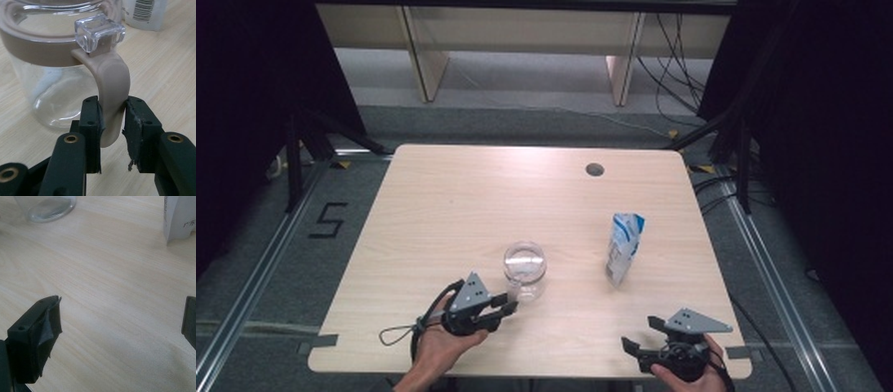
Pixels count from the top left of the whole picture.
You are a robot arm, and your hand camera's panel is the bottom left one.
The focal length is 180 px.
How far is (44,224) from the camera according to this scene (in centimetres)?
25.1

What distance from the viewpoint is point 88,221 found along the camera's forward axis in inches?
9.09

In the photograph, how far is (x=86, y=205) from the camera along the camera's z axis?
10.10 inches

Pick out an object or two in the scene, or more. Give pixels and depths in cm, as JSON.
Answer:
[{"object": "jar", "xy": [46, 206], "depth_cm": 24.1}, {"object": "pouch", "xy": [191, 215], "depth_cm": 15.4}]

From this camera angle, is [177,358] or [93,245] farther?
[93,245]

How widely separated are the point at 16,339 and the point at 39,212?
226 millimetres

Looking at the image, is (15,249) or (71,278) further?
(15,249)

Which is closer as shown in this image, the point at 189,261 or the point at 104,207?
the point at 189,261

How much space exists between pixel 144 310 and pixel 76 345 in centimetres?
6.2

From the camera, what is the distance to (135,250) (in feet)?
0.61

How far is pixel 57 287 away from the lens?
0.586 ft

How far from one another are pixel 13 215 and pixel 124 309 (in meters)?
0.25

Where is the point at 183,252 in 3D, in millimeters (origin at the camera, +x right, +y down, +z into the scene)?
(83, -40, 170)

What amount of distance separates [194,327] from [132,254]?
0.12 meters

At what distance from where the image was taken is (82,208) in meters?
0.25

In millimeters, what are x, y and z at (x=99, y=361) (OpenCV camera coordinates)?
(1, 49, 129)

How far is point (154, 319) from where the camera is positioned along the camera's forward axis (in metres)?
0.14

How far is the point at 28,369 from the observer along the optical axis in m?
0.07
